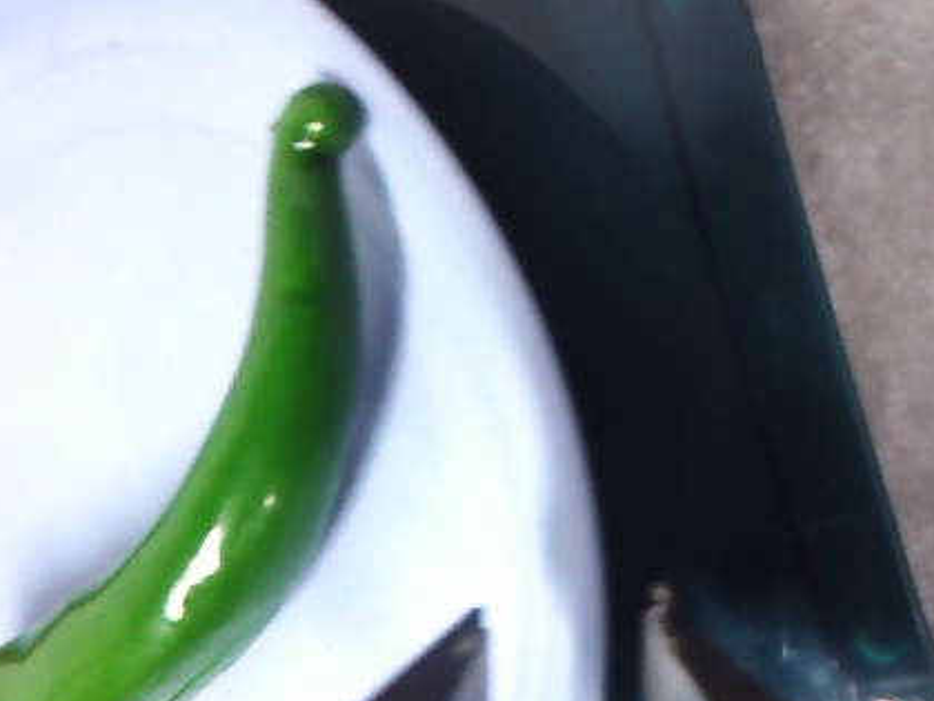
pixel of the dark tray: column 730, row 352
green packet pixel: No green packet visible.
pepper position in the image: column 207, row 532
